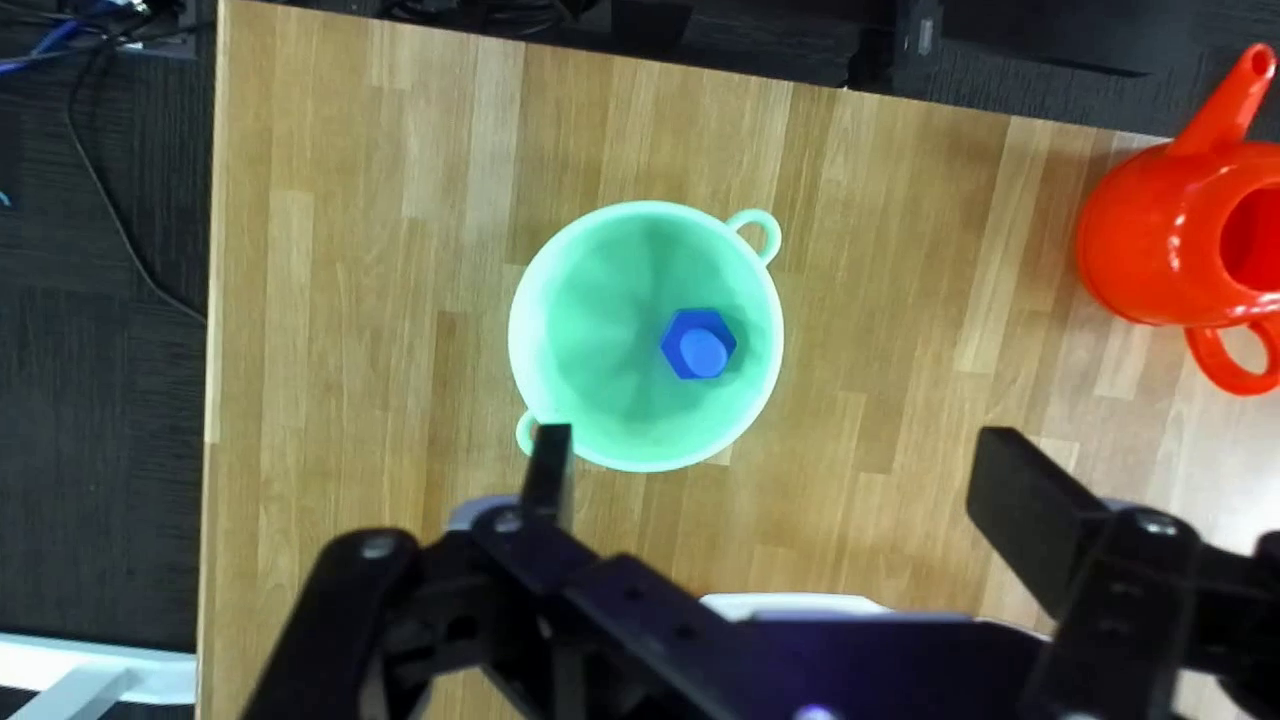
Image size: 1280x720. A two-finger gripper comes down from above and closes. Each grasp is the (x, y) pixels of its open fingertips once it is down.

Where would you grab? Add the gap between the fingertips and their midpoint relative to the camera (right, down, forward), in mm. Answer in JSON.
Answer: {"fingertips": [[700, 281], [774, 230]], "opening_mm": 52, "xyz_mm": [58, -64, 435]}

